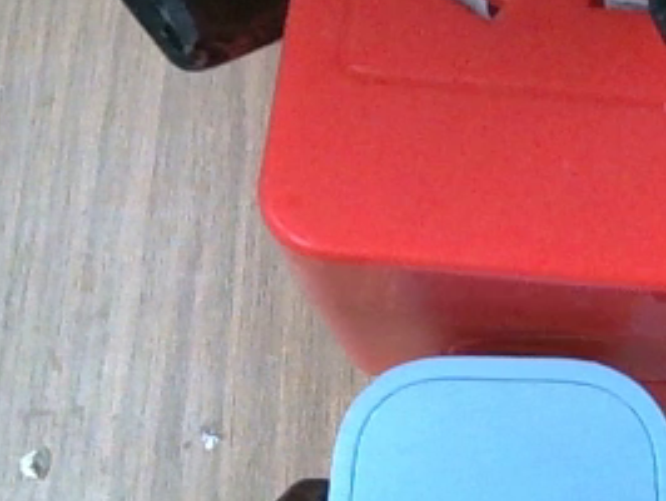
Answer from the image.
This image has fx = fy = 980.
Say the depth of the socket at 529,61. In centimetres, please.
=> 7.2 cm.
Report the depth value at pixel 654,346. In centimetres, please.
=> 8.6 cm.
What is the direct line distance between the socket at 529,61 and pixel 33,457? In centimetres, please.
=> 12.3 cm.
the depth at pixel 33,457? In centimetres, please.
=> 16.8 cm.
Who's closer to the camera, pixel 449,459 or pixel 291,417?
=> Pixel 449,459.
